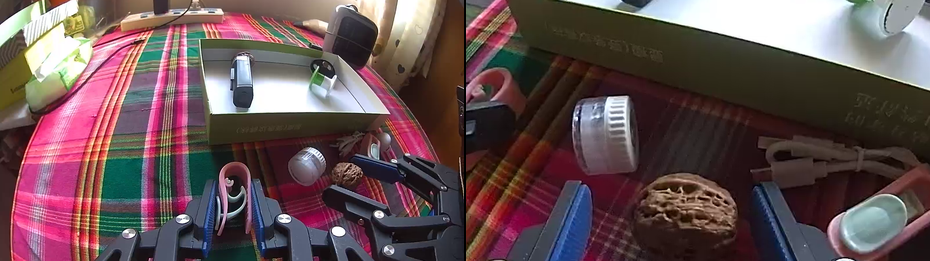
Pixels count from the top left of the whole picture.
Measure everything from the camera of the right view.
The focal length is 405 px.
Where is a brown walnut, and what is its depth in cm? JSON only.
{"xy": [686, 218], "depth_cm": 10.4}
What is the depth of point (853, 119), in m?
0.132
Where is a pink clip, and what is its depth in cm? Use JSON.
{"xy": [497, 86], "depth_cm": 16.4}
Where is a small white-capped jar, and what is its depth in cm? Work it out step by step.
Position in the image: (605, 135)
Edges: (600, 97), (607, 174)
Span in the image = √((607 − 600)² + (174 − 97)²) = 77 px
Real span ≈ 2.6 cm
Depth = focal length × real span ÷ span in the image = 405 × 2.6 ÷ 77 = 13.7 cm
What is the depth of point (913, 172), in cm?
10.8
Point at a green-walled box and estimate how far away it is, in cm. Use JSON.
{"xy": [736, 77], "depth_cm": 14.3}
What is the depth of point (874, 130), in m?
0.132
